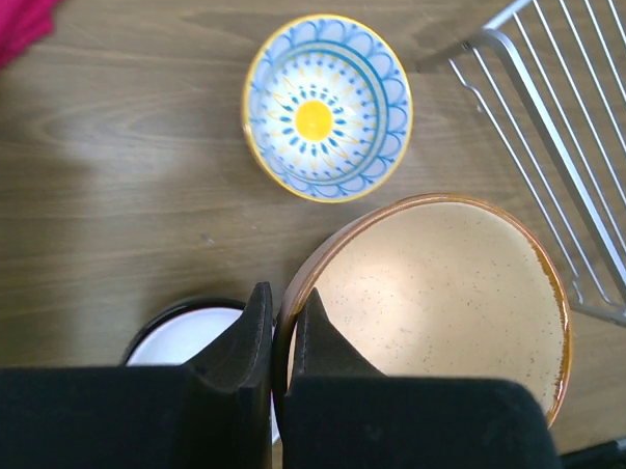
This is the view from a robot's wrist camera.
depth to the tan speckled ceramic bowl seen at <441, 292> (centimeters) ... 16
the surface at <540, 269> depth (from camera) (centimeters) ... 15
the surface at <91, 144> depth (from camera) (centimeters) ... 29
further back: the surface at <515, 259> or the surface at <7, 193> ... surface at <7, 193>
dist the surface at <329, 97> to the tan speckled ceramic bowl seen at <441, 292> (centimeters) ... 21
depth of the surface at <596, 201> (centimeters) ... 45
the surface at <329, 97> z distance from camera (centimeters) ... 32
